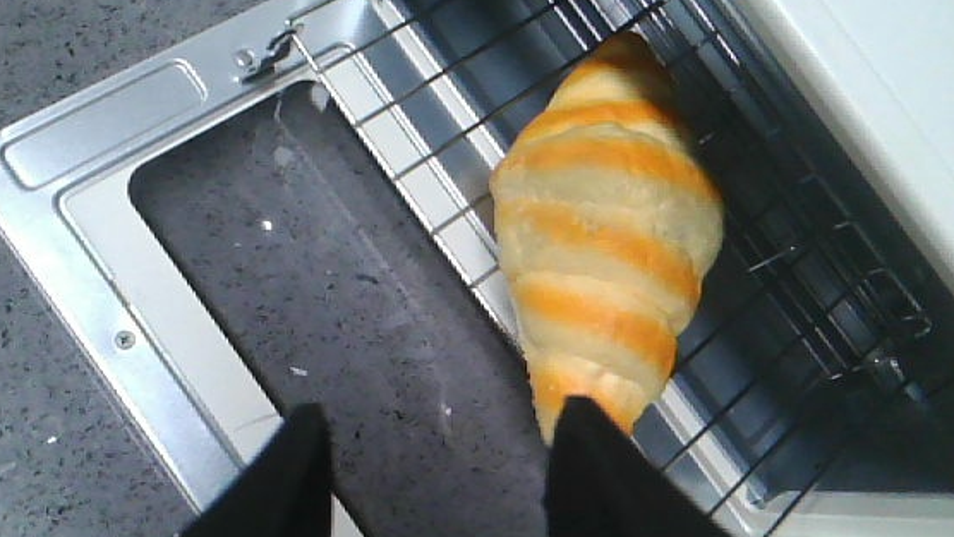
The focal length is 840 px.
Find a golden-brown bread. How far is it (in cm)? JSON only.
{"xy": [606, 208], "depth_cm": 26.6}
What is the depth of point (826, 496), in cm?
31.2
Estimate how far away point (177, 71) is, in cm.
31.1
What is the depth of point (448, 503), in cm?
33.7
